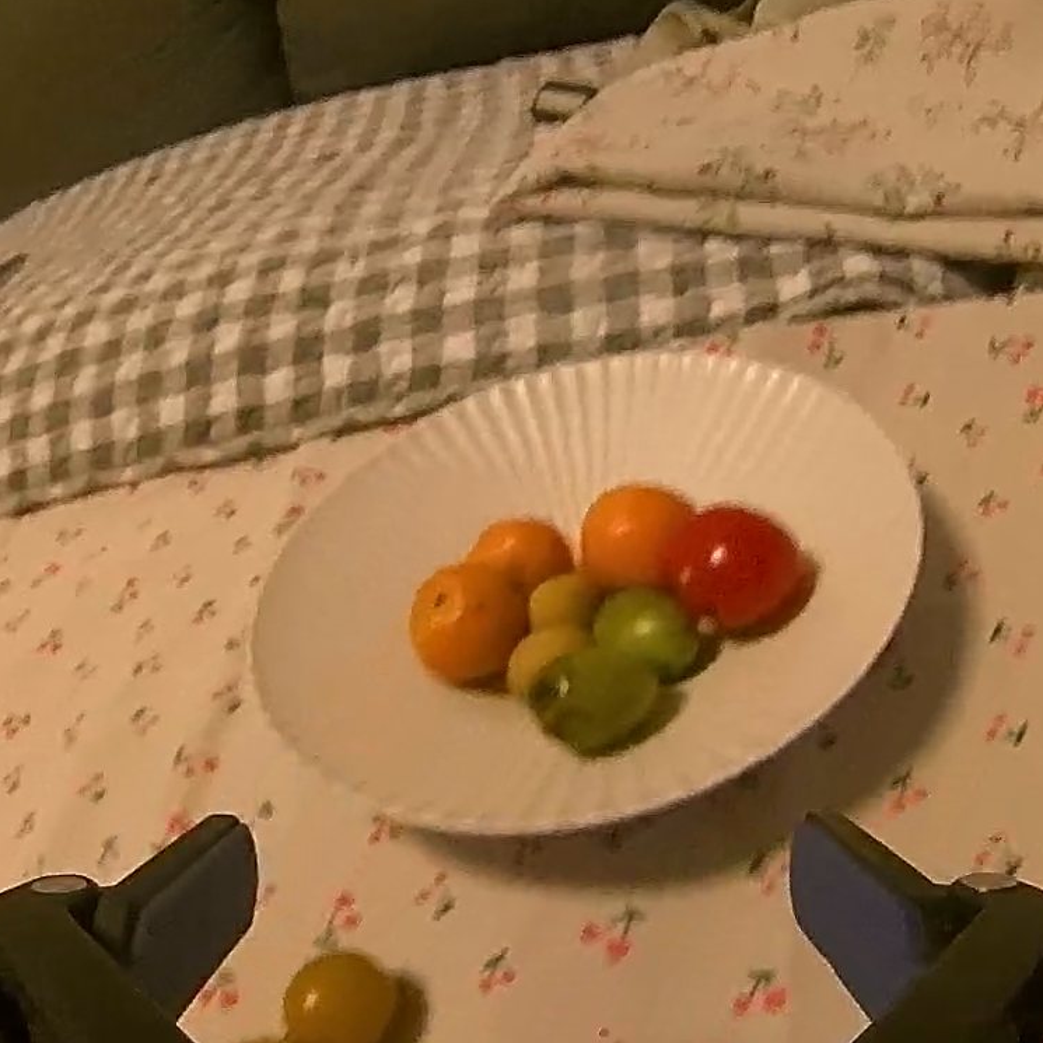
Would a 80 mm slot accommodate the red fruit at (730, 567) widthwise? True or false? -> true
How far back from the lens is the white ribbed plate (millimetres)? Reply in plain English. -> It's roughly 365 mm from the lens.
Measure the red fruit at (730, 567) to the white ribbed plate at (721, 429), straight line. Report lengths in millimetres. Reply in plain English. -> roughly 89 mm
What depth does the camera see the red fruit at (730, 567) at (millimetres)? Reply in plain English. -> Roughly 293 mm from the viewpoint.
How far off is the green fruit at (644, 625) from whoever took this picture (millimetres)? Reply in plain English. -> Somewhere near 301 mm.
